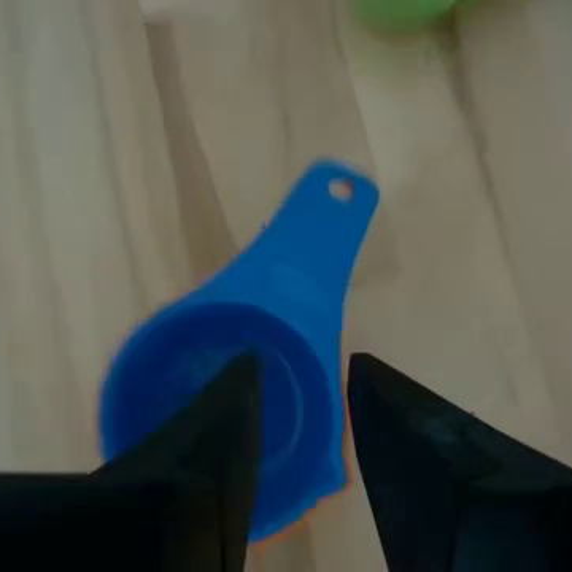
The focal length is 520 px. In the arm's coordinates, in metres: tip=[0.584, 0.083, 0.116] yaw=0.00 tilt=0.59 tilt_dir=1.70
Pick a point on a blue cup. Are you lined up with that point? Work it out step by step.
Blue cup: pixel (234, 340)
Spot straight below the gripper: (316, 392)
Offset right in the image ≈ -0.028 m
Offset up in the image ≈ 0.018 m
Image right, in the arm's axes = (cos(yaw), sin(yaw)) = (cos(0.00), sin(0.00)) = (1.000, 0.000)
Image up, in the arm's axes = (-sin(yaw), cos(yaw)) = (0.000, 1.000)
Move = offset right × image right + offset up × image up = -0.028 × (1.000, 0.000) + 0.018 × (0.000, 1.000) = (-0.028, 0.018) m
Target = tip + move = (0.584, 0.083) + (-0.028, 0.018) = (0.556, 0.101) m
Length of the move = √((-0.028)² + 0.018²) = 0.033 m
Lined up (within 0.02 m)? 0.033 ≥ 0.02, so no
